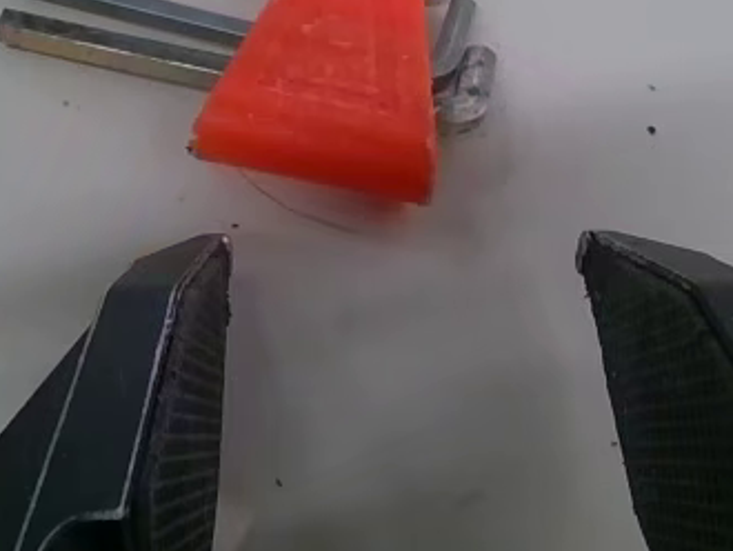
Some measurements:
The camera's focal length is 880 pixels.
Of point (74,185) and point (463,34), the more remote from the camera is point (463,34).
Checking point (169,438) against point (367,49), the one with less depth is point (169,438).
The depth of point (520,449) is 9.8 centimeters.
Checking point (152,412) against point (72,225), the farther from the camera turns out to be point (72,225).
